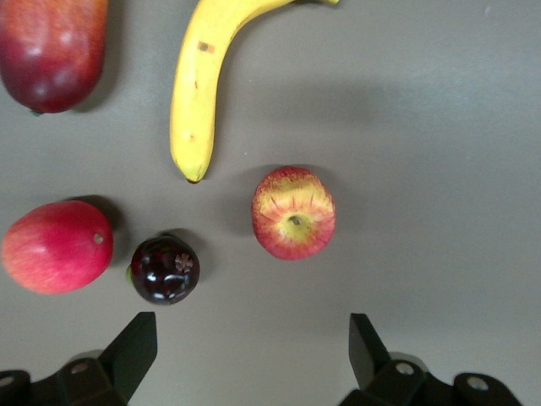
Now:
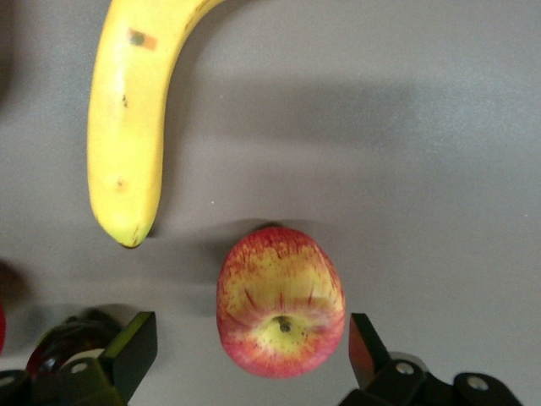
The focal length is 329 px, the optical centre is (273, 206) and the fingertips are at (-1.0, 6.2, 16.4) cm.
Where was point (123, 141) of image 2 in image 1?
[194, 109]
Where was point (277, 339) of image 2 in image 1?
[292, 232]
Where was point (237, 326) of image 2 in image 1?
[266, 221]
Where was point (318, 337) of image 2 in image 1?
[317, 228]
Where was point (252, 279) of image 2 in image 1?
[275, 191]
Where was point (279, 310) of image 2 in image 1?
[292, 209]
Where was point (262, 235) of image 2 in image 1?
[280, 171]
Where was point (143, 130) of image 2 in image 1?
[206, 102]
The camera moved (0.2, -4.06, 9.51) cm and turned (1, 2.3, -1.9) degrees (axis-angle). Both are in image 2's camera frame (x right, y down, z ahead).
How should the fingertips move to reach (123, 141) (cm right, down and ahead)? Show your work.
In image 1: (194, 109)
Lens distortion: small
Without the rotation = (194, 109) rotated by (-1, -2.3, 1.9) degrees = (184, 111)
Disparity in x = 184 - 123 = 61 px
Pixels from centre = 184 - 273 = -89 px
Depth = (focal length · move right - pixels from centre · move ahead) / disparity = (329 · 0.2 - (-89) · 9.51) / 61 = (65.8 - (-846.39)) / 61 = 912.19 / 61 = 15.0 cm
Right of the camera = (x - centre x) · depth / focal length = (123 - 273) · 15.0 / 329 = -6.8 cm
Down from the camera = (y - centre y) · depth / focal length = (141 - 206) · 15.0 / 329 = -3.0 cm
From the fingertips = (right, down, depth) - fingertips = (-6.8, -3.0, 15.0) - (-1.0, 6.2, 16.4) = (-5.8, -9.2, -1.4) cm
Between the fingers? no
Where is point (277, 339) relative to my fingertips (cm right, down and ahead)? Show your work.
In image 1: (292, 232)
Lens distortion: small
Without the rotation = (292, 232) rotated by (-1, -2.3, 1.9) degrees = (278, 238)
Disparity in y = 238 - 339 = -101 px
Pixels from centre = 238 - 206 = 32 px
Depth = (focal length · move down - pixels from centre · move ahead) / disparity = (329 · (-4.06) - 32 · 9.51) / (-101) = (-1335.74 - 304.32) / (-101) = -1640.06 / (-101) = 16.2 cm
Right of the camera = (x - centre x) · depth / focal length = (277 - 273) · 16.2 / 329 = 0.2 cm
Down from the camera = (y - centre y) · depth / focal length = (339 - 206) · 16.2 / 329 = 6.5 cm
From the fingertips = (right, down, depth) - fingertips = (0.2, 6.5, 16.2) - (-1.0, 6.2, 16.4) = (1.2, 0.3, -0.2) cm
Between the fingers? yes
